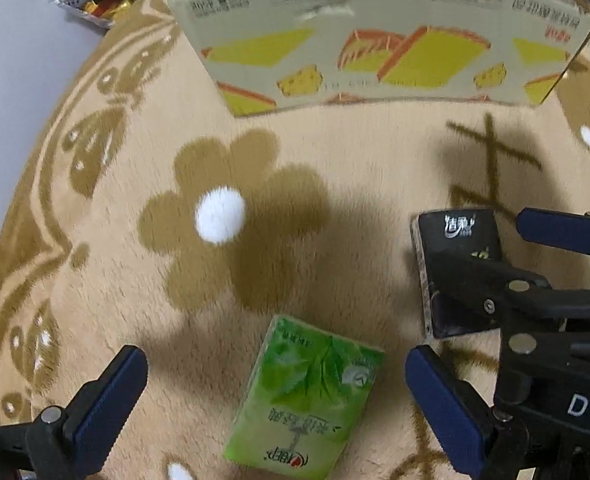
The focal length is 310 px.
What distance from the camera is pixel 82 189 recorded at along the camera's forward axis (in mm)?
216

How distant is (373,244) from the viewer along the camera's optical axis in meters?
0.163

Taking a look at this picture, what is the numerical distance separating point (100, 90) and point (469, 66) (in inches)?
13.14

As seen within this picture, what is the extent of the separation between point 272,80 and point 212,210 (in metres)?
0.087

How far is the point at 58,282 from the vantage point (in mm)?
182

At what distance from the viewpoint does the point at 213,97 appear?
0.679 ft

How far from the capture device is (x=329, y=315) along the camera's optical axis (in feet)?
0.511

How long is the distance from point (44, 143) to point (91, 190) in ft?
0.472

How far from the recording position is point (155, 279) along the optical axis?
17.0 centimetres

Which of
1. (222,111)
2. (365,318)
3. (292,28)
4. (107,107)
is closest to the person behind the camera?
(292,28)

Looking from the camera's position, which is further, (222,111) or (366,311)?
(222,111)

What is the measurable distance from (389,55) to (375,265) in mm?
118

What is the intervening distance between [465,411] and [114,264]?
20.3 centimetres

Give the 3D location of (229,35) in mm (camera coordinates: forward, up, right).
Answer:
(125, 101, -30)

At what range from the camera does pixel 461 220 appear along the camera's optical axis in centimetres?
14.0

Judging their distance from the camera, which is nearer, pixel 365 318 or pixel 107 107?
pixel 365 318

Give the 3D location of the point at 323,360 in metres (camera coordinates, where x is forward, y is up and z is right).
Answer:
(0.123, -0.051, 0.013)

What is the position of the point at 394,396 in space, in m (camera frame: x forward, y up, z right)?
(0.140, -0.081, 0.053)

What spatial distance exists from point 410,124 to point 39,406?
34.9cm

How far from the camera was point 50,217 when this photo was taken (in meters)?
0.216

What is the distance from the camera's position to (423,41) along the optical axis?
0.130 meters

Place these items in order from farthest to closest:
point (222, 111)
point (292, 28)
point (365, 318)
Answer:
point (222, 111), point (365, 318), point (292, 28)

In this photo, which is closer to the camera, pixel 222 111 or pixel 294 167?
pixel 294 167
